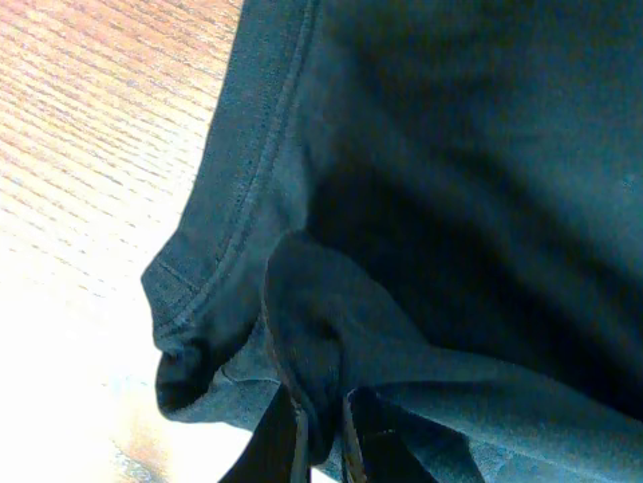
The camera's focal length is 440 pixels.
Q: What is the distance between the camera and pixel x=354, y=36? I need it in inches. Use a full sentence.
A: From where the picture was taken, pixel x=354, y=36 is about 5.2 inches away.
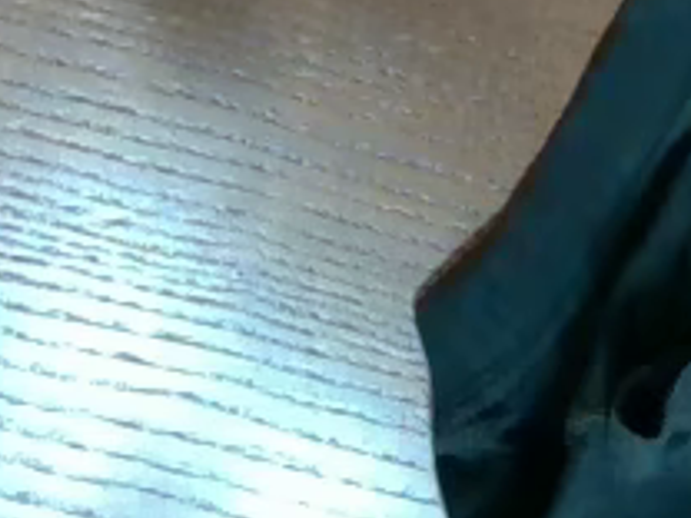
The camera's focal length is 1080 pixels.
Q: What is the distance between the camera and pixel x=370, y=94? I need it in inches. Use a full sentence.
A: From where the picture was taken, pixel x=370, y=94 is about 8.0 inches away.
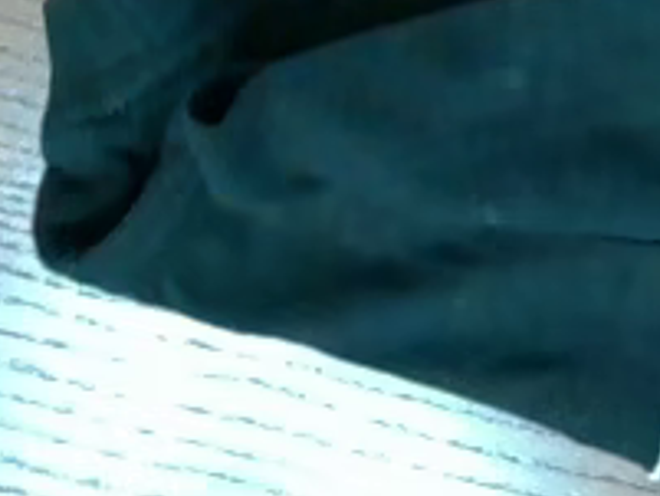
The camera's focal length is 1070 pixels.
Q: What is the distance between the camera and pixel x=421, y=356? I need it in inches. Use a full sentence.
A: From where the picture was taken, pixel x=421, y=356 is about 8.6 inches away.
